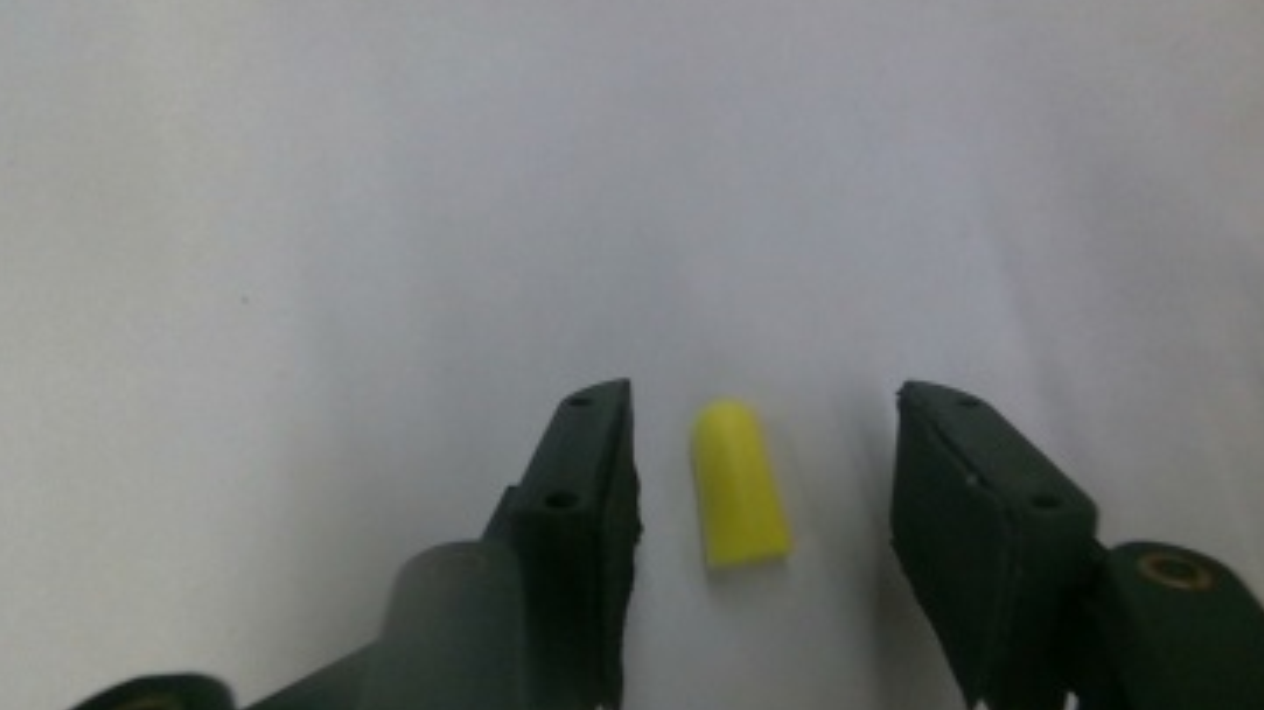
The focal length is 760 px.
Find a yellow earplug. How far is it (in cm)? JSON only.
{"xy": [740, 484], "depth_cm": 11.2}
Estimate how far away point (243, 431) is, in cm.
13.2
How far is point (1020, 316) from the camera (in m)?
0.123
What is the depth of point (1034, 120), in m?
0.128
